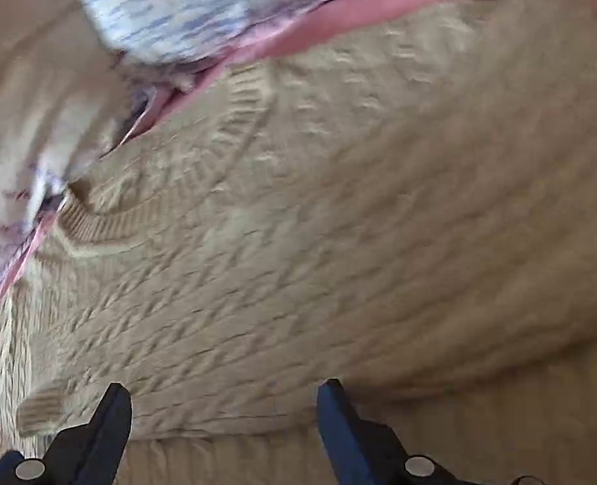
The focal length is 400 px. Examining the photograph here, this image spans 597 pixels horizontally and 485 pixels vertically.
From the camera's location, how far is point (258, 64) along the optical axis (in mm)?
234

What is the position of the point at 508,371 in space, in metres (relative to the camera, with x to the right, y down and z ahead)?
(0.070, 0.039, 0.114)

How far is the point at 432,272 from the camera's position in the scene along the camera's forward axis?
13.5 cm

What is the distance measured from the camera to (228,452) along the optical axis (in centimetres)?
15.8

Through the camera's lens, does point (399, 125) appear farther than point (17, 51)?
No

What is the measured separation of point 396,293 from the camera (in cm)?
14.2

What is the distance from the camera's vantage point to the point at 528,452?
99 mm

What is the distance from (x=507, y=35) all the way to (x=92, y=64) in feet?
0.845

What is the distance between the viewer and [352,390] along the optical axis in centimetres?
13.8

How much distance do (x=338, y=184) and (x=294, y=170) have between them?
28 mm

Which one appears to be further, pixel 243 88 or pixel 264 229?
pixel 243 88

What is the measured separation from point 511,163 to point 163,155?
0.714 ft

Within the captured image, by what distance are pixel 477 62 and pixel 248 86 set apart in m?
0.136

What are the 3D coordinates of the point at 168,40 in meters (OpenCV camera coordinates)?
(-0.076, -0.131, 0.225)

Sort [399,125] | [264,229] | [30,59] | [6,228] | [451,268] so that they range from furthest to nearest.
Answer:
1. [6,228]
2. [30,59]
3. [264,229]
4. [399,125]
5. [451,268]

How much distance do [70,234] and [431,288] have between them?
0.289m

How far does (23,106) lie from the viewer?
232mm

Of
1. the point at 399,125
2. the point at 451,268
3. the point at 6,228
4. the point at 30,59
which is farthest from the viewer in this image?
the point at 6,228

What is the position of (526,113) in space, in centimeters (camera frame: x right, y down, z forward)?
(9.2, -5.2, 13.6)

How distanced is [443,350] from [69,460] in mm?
113

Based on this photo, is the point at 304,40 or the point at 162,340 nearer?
the point at 162,340

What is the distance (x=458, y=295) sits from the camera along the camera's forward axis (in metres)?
0.127

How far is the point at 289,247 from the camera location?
0.182m
